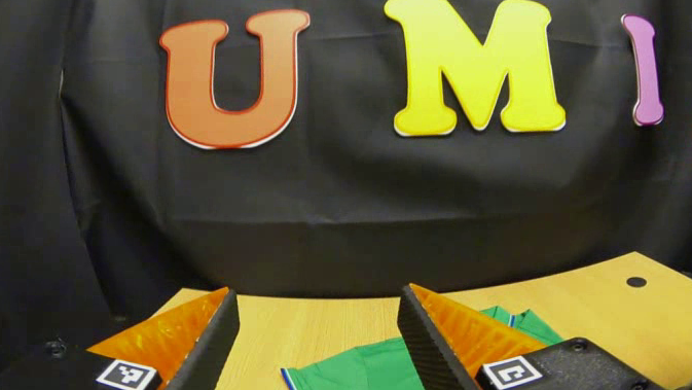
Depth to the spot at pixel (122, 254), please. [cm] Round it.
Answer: 60 cm
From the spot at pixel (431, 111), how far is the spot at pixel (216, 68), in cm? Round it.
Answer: 41 cm
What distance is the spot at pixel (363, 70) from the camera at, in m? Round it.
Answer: 0.54 m
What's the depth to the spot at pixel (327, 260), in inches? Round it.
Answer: 23 in
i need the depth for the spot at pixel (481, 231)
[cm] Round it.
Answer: 57 cm
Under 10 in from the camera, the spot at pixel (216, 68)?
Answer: no
